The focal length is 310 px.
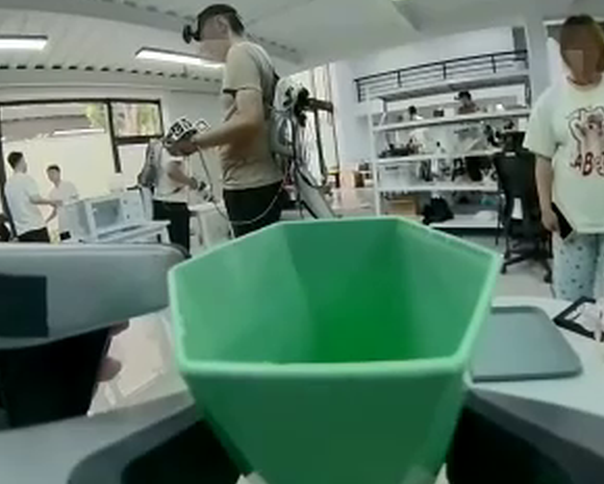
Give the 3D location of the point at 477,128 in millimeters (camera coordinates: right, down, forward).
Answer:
(1971, -1294, 3103)

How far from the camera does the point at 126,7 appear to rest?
8.303 ft

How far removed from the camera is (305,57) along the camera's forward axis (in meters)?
4.590

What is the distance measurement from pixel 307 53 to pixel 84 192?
4.046 meters

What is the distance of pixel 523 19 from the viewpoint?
279.2 cm

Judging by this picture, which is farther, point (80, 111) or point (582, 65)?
point (80, 111)

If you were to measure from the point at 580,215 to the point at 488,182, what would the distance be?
8.406 ft

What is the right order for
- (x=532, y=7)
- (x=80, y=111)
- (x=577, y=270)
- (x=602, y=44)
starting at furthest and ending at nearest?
(x=80, y=111) → (x=532, y=7) → (x=577, y=270) → (x=602, y=44)

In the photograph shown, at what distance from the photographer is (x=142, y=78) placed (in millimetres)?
4527

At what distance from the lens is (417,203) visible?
3.866 m

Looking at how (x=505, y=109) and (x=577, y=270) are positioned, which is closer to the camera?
(x=577, y=270)

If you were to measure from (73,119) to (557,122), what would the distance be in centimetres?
560.1

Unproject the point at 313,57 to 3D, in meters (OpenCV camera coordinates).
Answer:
(0.134, -2.895, 4.515)

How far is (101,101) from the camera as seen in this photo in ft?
14.162

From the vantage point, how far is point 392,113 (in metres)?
3.852

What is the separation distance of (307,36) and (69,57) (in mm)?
3217

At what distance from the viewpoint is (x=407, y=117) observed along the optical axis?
12.374ft
